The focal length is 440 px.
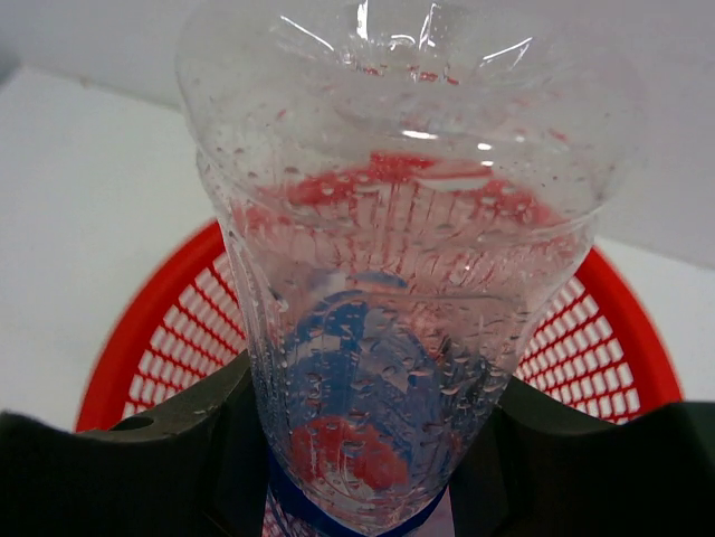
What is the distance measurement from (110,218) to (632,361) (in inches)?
18.85

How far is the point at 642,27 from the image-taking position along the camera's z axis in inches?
10.70

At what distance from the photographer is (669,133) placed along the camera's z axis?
1.080ft

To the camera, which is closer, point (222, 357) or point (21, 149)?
point (222, 357)

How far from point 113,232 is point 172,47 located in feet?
0.639

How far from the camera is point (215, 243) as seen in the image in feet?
0.694

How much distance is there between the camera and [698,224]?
15.69 inches

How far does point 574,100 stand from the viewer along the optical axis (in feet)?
1.059

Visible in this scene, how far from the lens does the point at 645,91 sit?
305mm

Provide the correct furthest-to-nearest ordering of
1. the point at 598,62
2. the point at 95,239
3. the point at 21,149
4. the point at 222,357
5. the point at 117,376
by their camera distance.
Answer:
the point at 21,149, the point at 95,239, the point at 598,62, the point at 222,357, the point at 117,376

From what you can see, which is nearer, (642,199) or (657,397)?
(657,397)

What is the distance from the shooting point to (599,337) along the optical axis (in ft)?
0.719

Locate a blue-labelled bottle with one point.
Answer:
(391, 280)

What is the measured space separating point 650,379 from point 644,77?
8.66 inches

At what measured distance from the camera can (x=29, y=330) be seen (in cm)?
41.0

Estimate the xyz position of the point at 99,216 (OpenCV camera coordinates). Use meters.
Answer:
(-0.278, -0.058, 0.460)

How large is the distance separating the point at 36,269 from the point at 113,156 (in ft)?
0.481

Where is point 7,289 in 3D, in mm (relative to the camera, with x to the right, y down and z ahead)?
(-349, 17, 426)
